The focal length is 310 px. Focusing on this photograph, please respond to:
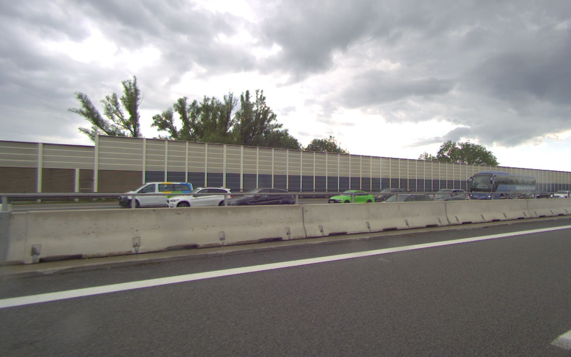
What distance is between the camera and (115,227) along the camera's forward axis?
589 centimetres

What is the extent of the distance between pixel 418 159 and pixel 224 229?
1954 inches

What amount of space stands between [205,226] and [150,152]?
26.7m

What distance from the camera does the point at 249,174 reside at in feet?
117

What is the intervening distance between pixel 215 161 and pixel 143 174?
7261mm

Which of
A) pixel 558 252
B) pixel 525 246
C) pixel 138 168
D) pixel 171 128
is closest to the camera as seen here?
pixel 558 252

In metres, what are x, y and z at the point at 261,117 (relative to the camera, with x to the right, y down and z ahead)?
(-4.28, -10.63, 56.27)

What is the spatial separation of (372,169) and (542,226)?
35.6 m

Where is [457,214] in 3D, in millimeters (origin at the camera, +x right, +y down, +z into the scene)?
(6298, 1274, 11273)

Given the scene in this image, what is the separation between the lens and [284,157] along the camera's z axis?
125ft

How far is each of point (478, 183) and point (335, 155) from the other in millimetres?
18016

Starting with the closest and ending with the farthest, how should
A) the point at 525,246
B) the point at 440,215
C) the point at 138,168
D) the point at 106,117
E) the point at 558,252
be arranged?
the point at 558,252
the point at 525,246
the point at 440,215
the point at 138,168
the point at 106,117

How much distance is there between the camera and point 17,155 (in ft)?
84.8

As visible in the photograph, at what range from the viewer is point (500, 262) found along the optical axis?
19.0 feet

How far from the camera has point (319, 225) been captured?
812 cm

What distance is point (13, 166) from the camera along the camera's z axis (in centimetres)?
2557

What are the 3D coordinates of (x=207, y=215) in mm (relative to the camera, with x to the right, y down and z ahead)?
(-1674, 766, 6739)

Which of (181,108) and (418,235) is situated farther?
(181,108)

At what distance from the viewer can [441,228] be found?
961 cm

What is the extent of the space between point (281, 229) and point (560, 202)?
1662 centimetres

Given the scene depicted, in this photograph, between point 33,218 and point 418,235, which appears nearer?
point 33,218

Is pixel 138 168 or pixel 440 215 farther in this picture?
pixel 138 168

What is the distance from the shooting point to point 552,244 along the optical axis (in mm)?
7508
